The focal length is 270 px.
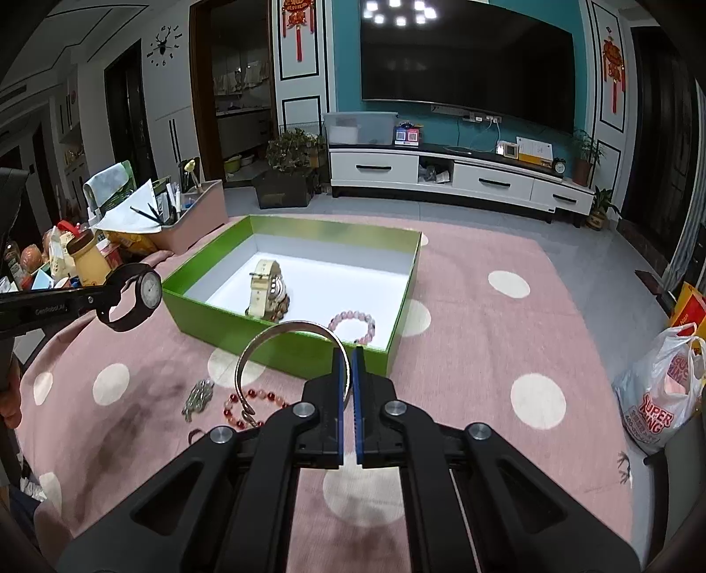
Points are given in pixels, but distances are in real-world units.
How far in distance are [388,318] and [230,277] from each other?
250 millimetres

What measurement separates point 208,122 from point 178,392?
2.830m

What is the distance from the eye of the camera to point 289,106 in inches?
70.09

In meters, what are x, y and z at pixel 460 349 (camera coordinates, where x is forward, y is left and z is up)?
(0.278, -0.124, -0.070)

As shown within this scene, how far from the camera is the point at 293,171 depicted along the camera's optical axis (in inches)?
69.94

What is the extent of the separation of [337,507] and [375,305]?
9.37 inches

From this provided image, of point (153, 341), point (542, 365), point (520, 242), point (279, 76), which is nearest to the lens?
point (542, 365)

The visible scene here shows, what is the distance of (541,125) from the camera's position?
1.412m

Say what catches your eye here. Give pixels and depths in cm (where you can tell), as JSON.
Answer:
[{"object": "silver bangle", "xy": [282, 329]}, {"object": "red bead bracelet", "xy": [256, 394]}, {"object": "small dark ring", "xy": [194, 437]}, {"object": "plastic bag", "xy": [662, 388]}, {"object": "green brooch", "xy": [199, 397], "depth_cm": 22.6}, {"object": "beige watch", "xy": [265, 287], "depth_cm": 29.7}]

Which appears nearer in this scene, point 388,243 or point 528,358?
point 528,358

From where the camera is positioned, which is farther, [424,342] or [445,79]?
[445,79]

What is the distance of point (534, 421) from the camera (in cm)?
19.5

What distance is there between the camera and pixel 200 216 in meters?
0.504

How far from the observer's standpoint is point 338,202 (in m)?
1.864

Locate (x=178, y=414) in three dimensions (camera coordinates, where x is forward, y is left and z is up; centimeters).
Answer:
(21.5, 17.6, -13.2)

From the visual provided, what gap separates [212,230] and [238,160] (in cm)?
297.5

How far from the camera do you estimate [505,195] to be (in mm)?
1593

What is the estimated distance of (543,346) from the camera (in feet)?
0.873
